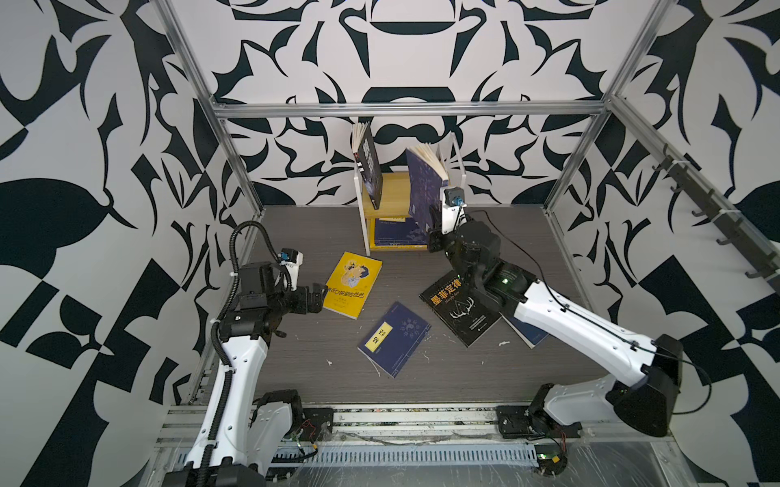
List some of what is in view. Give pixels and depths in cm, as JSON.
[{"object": "small electronics board", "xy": [552, 460], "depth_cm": 71.4}, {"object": "white cable duct", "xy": [495, 455], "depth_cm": 71.6}, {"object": "black hook rail", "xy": [686, 182], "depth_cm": 66.4}, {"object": "aluminium frame", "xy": [224, 110], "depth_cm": 95.1}]
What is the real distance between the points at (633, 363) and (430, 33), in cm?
83.7
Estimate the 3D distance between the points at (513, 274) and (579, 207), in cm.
75.0
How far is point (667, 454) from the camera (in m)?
0.718
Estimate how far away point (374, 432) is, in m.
0.746
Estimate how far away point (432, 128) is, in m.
1.041
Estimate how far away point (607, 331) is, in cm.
44.9
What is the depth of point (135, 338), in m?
0.682
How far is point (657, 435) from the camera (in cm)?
43.1
